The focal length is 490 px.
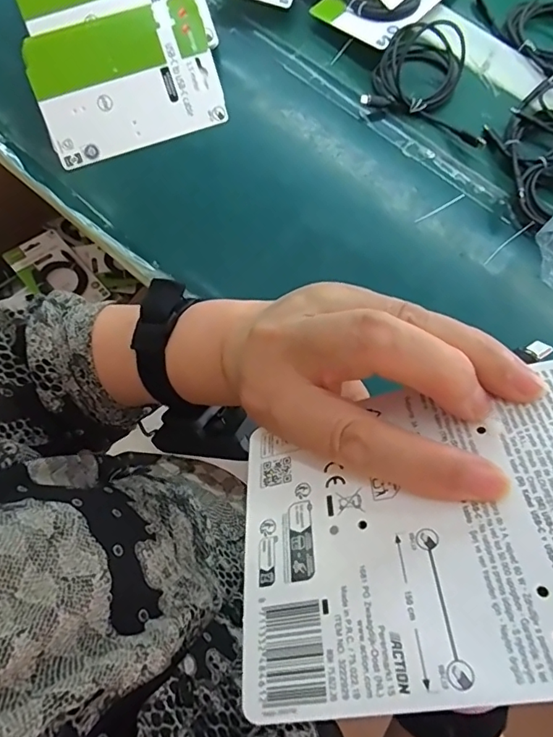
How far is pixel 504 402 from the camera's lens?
0.172 m

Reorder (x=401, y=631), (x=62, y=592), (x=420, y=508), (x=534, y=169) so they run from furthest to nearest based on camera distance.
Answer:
(x=534, y=169) > (x=62, y=592) > (x=420, y=508) > (x=401, y=631)

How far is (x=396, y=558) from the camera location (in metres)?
0.149

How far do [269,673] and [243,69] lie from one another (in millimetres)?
576

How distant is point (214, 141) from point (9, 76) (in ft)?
0.753

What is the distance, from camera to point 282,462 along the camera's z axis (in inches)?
7.35

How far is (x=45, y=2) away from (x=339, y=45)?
310 mm

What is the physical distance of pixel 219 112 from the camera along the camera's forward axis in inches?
20.56

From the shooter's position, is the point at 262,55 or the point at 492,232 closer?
the point at 492,232

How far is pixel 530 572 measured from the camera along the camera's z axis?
136mm

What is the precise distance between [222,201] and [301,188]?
0.270 feet

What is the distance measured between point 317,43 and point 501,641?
0.605 metres

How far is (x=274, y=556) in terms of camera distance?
0.162m

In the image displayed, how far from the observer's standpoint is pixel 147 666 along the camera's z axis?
0.215 metres

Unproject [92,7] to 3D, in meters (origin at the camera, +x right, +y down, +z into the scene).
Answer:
(-0.187, -0.369, 0.500)

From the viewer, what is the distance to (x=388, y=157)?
20.13 inches

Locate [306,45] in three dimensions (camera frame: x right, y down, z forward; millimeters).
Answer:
(34, -362, 549)

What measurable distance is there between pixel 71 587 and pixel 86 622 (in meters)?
0.017

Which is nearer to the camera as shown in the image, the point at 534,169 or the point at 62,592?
the point at 62,592

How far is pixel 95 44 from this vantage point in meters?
0.500

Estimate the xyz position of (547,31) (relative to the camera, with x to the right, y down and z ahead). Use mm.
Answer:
(303, -376, 548)

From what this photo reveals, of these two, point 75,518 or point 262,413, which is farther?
point 75,518

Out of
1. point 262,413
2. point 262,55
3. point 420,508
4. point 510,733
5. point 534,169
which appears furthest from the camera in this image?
point 510,733
